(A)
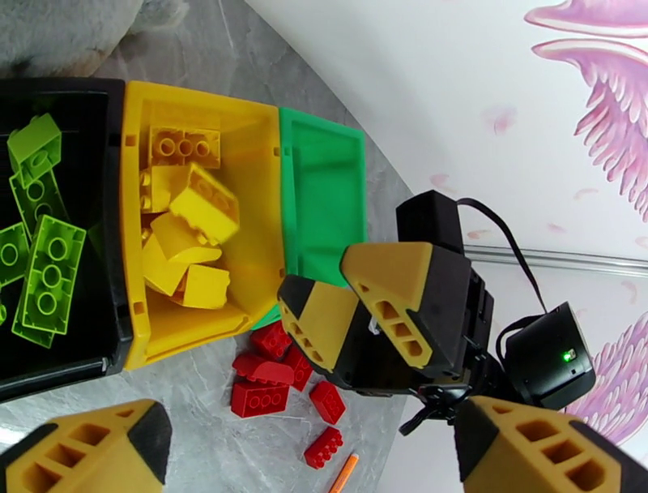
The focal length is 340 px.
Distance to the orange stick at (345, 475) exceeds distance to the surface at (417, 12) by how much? 252 mm
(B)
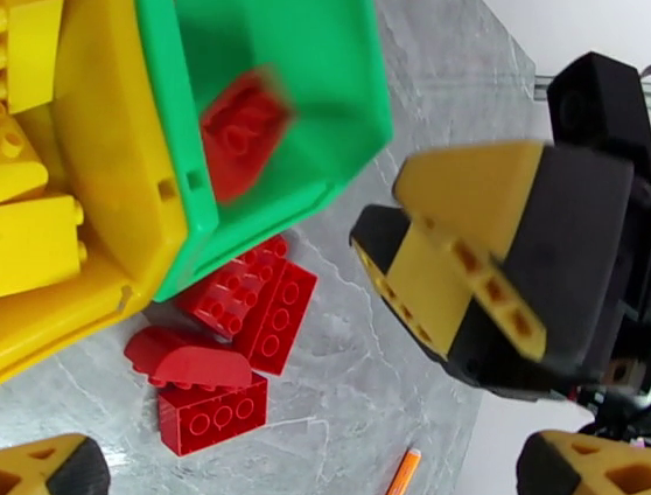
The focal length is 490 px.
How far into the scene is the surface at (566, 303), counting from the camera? 109 mm
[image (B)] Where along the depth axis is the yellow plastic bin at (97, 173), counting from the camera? 162 mm
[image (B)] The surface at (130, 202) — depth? 154 mm
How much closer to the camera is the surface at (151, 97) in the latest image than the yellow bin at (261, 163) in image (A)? 105 mm
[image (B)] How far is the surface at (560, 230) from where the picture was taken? 113 mm
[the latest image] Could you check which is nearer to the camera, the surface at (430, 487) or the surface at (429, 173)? The surface at (429, 173)
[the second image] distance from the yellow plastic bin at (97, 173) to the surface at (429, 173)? 115 mm
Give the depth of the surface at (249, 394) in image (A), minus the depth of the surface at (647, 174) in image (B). 147 mm
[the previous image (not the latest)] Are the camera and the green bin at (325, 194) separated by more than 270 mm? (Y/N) Y
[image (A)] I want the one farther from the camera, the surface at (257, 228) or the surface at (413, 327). The surface at (257, 228)
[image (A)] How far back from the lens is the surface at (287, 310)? 205 mm
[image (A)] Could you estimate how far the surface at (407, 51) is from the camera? 309 mm
